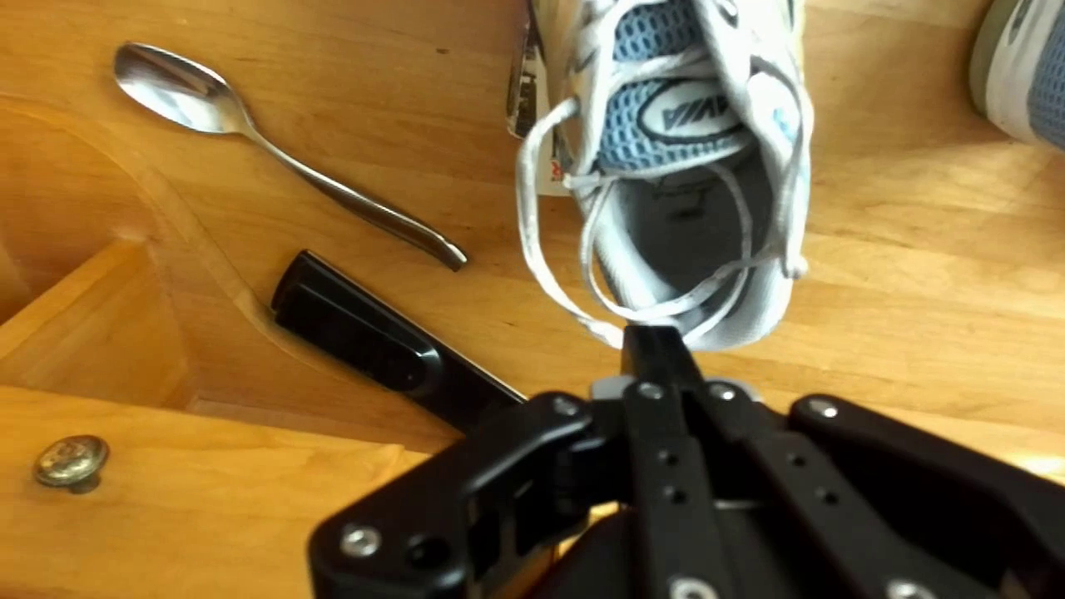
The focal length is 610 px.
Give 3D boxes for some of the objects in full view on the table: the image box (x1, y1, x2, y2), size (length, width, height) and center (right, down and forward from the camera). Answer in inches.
1. metal spoon: [113, 43, 468, 270]; [8.0, 1.3, 0.8]; [-5.1, -2.9, 13.7] in

